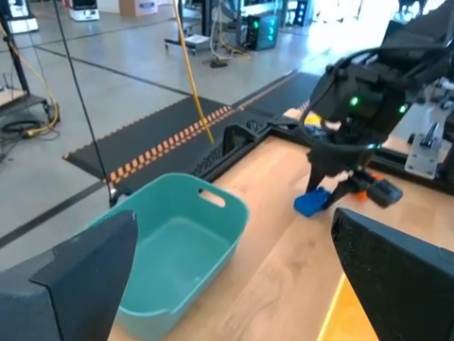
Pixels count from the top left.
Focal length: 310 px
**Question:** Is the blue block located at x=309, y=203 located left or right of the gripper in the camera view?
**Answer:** right

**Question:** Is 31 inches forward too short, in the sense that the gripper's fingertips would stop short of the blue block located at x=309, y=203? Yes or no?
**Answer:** no

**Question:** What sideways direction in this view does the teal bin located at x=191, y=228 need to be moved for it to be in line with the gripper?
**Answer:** right

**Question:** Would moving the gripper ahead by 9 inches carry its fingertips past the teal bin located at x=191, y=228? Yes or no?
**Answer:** no

